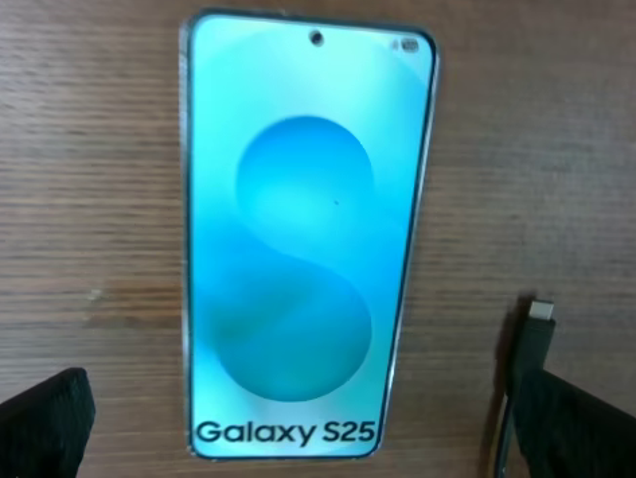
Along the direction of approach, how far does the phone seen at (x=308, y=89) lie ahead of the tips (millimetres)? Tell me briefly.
Around 57 mm to go.
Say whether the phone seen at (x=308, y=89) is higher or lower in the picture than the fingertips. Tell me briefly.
The phone seen at (x=308, y=89) is higher in the picture.
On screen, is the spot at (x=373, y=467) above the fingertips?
No.
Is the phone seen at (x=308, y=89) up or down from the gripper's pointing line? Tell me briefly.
Move the gripper up.
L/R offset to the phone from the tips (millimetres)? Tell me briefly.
For the phone: 1 mm to the right.
